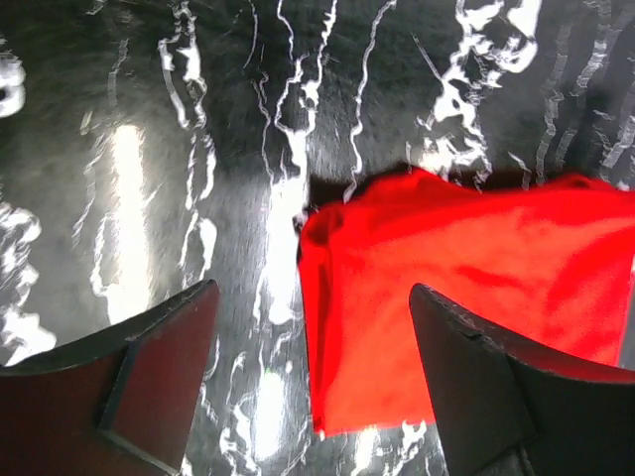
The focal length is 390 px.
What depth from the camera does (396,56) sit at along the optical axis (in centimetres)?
22.3

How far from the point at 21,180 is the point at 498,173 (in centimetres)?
29.4

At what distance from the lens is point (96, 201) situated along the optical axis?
0.22 meters

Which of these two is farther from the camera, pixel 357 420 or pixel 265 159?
pixel 357 420

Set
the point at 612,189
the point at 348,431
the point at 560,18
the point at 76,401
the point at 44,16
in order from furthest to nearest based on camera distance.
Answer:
the point at 348,431 > the point at 612,189 > the point at 560,18 > the point at 44,16 > the point at 76,401

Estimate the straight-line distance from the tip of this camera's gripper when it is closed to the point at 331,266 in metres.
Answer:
0.09

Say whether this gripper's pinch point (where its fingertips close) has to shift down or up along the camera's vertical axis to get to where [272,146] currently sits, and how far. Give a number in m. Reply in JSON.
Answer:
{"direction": "up", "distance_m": 0.076}

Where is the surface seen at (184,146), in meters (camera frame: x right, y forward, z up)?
(-0.076, 0.217, 0.054)

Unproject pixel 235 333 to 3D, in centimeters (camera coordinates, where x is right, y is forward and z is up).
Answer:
(-5.9, 27.5, -6.6)

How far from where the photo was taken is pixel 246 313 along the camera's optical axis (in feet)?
0.89

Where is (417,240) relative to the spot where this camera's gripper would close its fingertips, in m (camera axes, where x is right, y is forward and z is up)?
(0.061, 0.084, 0.020)

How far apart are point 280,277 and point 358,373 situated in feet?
0.30

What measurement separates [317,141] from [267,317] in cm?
12.8

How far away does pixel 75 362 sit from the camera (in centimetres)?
6.9

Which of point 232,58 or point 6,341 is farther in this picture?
point 6,341

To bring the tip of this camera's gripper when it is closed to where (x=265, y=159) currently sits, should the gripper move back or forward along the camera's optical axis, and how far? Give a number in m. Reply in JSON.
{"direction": "forward", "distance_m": 0.081}

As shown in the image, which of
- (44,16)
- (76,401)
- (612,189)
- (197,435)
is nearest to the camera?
(76,401)

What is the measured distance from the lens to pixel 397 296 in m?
0.25

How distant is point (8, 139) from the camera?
0.645 feet

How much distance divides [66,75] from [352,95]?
0.493 ft

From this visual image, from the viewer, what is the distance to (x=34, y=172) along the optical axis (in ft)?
0.67

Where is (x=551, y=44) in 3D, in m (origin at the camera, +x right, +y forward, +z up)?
(0.146, 0.241, 0.125)

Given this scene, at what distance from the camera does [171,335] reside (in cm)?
10.0

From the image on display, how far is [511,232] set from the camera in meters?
0.25

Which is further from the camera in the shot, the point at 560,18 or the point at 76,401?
the point at 560,18

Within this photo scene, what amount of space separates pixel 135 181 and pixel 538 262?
0.27 meters

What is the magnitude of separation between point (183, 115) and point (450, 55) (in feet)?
0.53
